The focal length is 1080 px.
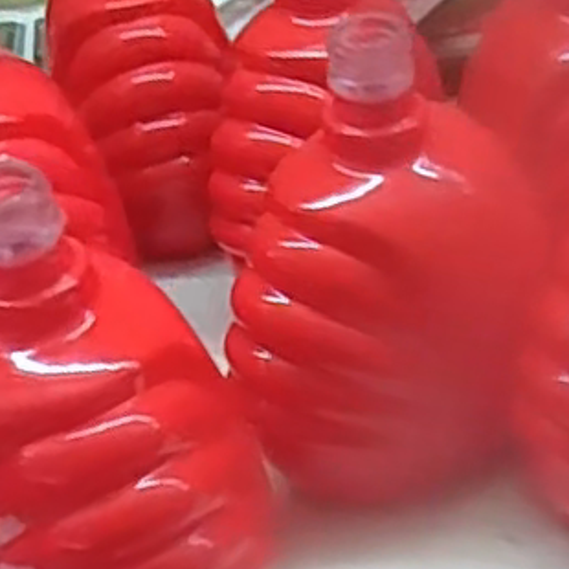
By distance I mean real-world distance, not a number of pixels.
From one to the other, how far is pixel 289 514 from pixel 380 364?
0.256 feet

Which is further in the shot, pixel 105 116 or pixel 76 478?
pixel 105 116

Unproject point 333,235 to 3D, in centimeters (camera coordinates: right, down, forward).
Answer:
(1.5, -1.5, 33.7)

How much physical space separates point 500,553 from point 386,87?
0.16 m

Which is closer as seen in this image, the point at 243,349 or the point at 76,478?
the point at 76,478

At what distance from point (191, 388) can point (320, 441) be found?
0.248 feet

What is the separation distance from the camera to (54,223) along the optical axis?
288mm

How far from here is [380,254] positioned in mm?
338

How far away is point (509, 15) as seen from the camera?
1.396 feet

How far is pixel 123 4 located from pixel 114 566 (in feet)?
0.89

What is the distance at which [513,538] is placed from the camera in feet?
1.20

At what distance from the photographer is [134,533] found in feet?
0.96

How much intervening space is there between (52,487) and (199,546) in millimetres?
44

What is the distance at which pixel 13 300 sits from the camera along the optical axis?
29.0 cm

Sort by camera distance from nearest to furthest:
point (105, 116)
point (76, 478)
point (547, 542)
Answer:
point (76, 478) < point (547, 542) < point (105, 116)

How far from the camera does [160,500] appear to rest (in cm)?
29.4

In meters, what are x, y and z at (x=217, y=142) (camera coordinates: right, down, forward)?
(-0.026, -0.056, 0.438)

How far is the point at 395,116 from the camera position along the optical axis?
0.33 m

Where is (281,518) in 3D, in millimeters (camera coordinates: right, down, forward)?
(-1, 85, 390)

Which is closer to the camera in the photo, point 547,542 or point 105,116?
point 547,542

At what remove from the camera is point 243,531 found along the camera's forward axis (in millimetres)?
318

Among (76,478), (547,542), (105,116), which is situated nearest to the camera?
(76,478)

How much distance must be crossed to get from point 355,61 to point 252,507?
137mm
